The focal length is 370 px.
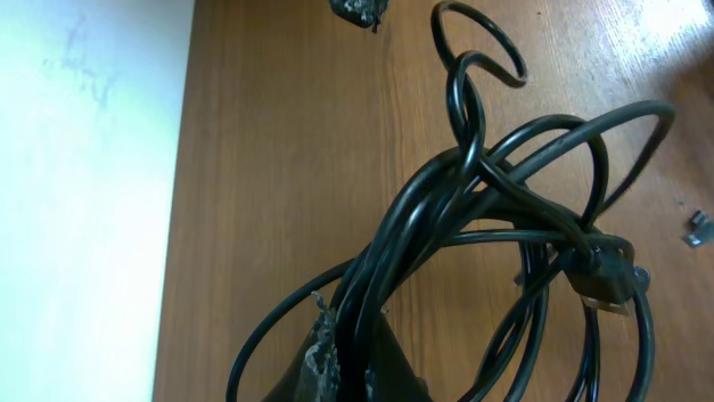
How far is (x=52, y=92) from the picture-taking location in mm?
503

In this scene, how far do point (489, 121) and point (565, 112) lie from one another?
7.4cm

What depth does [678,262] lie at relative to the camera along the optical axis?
29.4 cm

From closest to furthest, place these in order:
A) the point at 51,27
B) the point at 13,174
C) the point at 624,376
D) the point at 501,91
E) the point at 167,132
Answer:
the point at 624,376, the point at 501,91, the point at 13,174, the point at 51,27, the point at 167,132

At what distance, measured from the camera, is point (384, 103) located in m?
0.47

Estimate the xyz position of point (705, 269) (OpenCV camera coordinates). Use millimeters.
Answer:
(274, 54, 286)

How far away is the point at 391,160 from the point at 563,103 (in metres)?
0.19

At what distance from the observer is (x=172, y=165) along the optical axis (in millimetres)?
646

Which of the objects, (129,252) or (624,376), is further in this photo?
(129,252)

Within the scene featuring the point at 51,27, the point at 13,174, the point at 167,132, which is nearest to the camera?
the point at 13,174

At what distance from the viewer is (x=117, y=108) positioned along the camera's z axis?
22.81 inches

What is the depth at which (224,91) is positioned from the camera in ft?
2.11

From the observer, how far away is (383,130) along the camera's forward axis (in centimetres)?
46.4

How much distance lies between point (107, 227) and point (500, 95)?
1.813ft

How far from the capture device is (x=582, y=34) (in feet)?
1.24

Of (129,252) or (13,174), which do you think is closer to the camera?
(13,174)

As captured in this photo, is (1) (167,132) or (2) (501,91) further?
(1) (167,132)

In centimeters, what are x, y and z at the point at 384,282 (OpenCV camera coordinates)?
(0.6, 1.9, 8.7)

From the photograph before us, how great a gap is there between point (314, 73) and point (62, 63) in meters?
0.36

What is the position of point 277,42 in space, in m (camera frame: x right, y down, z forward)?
(-0.132, -0.262, 0.610)

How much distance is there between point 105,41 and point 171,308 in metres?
0.43

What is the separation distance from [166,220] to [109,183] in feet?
0.34

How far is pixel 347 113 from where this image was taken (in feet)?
1.63
